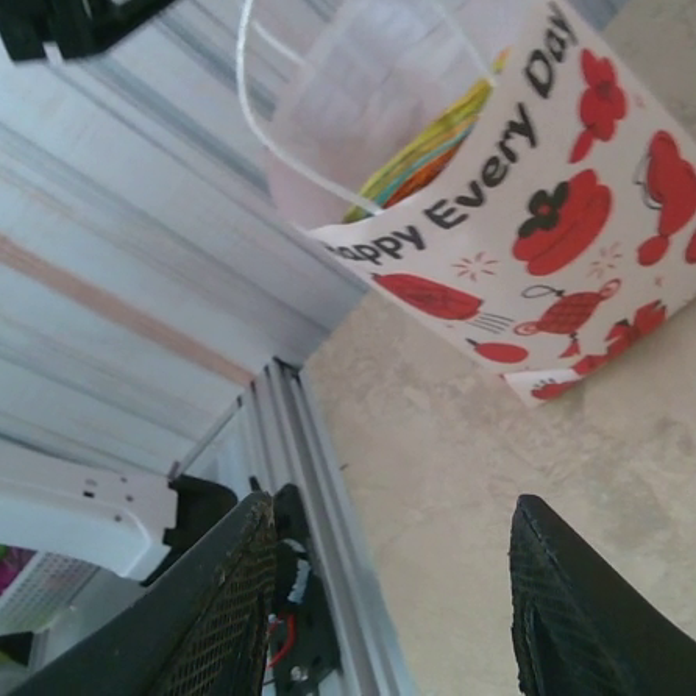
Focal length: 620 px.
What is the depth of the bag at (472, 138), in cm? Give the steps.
Real span ≈ 16.0 cm
Edge pixels: (339, 261), (592, 29)
Apparent span = √((592 - 339)² + (261 - 29)²) = 343 px
Depth = focal length × real span / apparent span = 620 × 16.0 / 343 = 28.9 cm
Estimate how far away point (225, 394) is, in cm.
83.2
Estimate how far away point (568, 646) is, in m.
0.07
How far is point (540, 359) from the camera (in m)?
0.40
